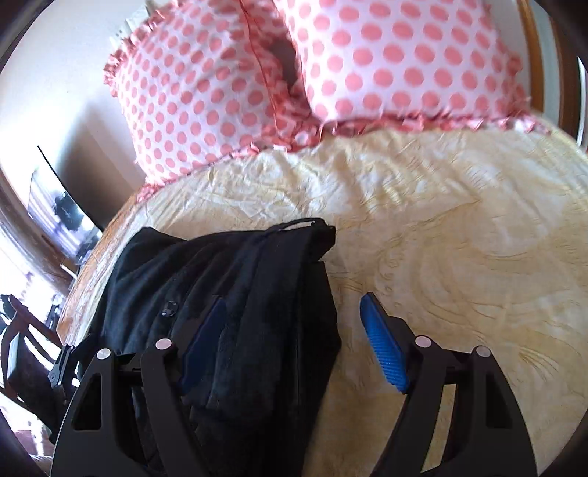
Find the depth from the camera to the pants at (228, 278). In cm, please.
About 15.6 cm.
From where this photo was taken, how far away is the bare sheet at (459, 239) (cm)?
About 14.0 cm.
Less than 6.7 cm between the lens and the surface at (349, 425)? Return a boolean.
False
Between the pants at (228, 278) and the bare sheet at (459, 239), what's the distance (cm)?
About 17.6 cm.
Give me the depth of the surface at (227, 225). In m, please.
About 0.263 m.
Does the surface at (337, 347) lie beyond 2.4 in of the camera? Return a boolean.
True
